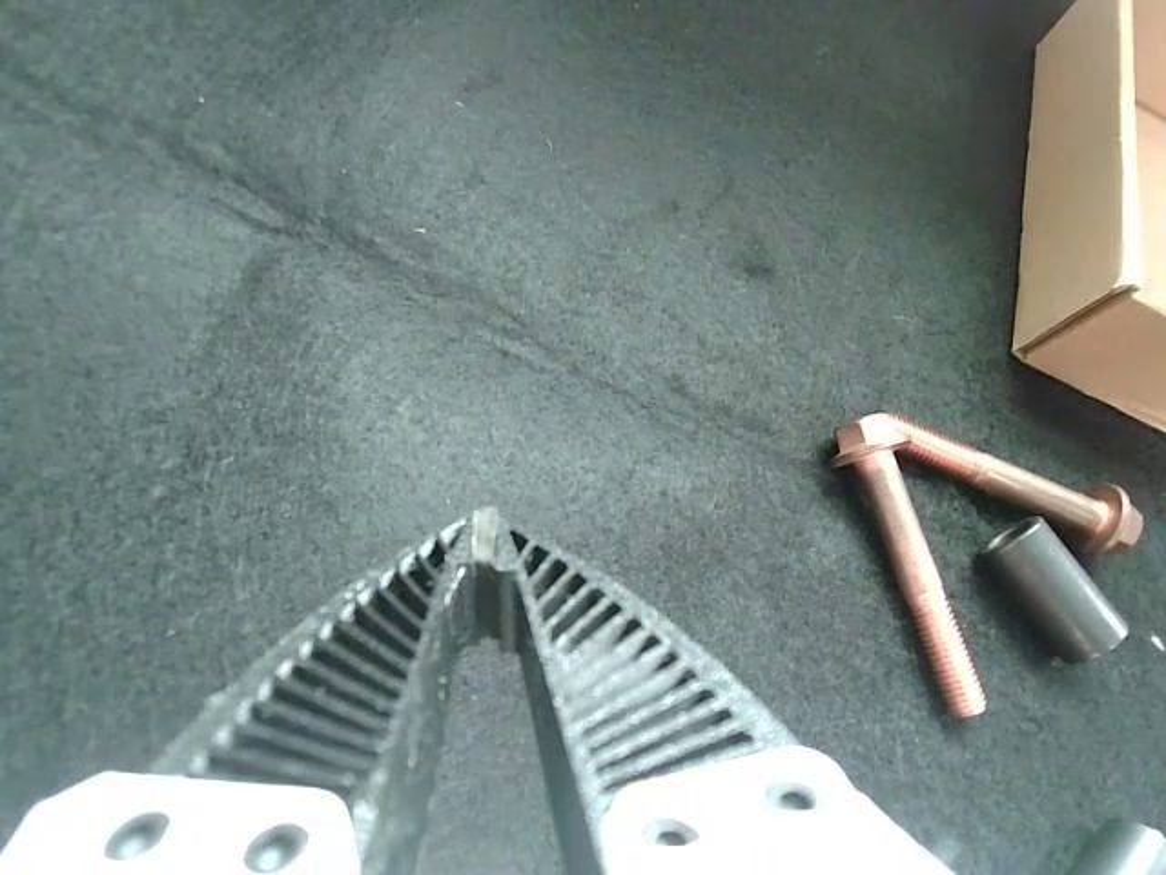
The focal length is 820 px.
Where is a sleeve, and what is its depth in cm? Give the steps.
Pixel: (1055, 587)
Opposite edges: (1026, 616), (1083, 570)
Apparent size = √((1083 − 1026)² + (616 − 570)²) = 73 px
Real size ≈ 1.7 cm
Distance from the camera = focal length × real size / apparent size = 820 × 1.7 / 73 = 19.1 cm
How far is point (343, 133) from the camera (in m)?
0.203
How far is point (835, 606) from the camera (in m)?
0.195
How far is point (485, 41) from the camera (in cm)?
22.9
